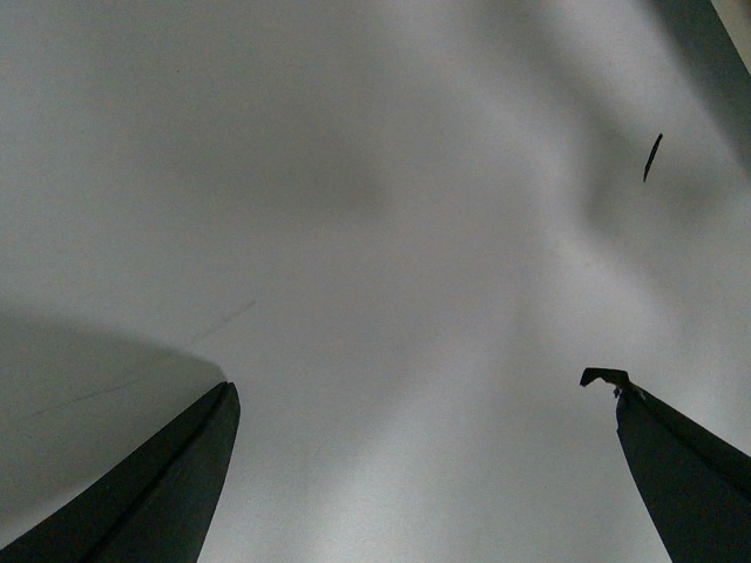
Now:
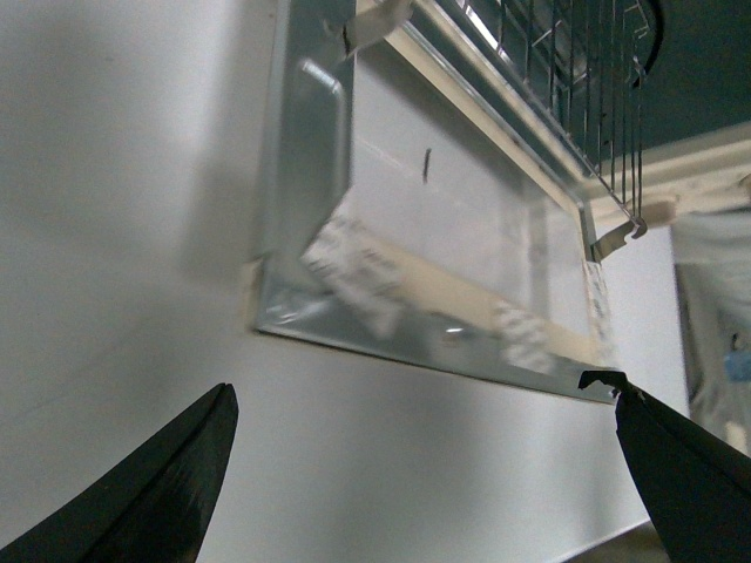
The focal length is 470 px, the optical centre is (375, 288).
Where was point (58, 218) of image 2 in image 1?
[140, 114]
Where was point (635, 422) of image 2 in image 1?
on the gripper
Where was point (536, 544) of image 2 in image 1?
out of view
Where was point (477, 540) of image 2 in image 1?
out of view
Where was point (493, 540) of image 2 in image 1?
out of view
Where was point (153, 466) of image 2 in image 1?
on the gripper
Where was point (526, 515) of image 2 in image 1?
out of view
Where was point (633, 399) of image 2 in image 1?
on the gripper
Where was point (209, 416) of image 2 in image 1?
on the gripper
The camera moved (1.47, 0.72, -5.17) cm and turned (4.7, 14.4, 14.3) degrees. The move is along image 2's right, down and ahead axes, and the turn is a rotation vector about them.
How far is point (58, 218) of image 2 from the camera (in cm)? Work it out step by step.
Match in image 1: (140, 114)
Lens distortion: small
With the camera's turn undone = (140, 114) rotated by (-4.7, -14.4, -14.3) degrees = (-64, 217)
Parallax in x = -64 - 58 = -122 px
Pixels from centre = -64 - 375 = -439 px
Depth = (focal length * move right - pixels from centre * move ahead) / parallax = (470 * 1.47 - (-439) * (-5.17)) / (-122) = (690.9 - 2269.63) / (-122) = -1578.73 / (-122) = 12.9 cm
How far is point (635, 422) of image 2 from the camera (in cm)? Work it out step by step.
Match in image 1: it moves with the camera, so can't triangulate
Estimated depth: about 9.3 cm
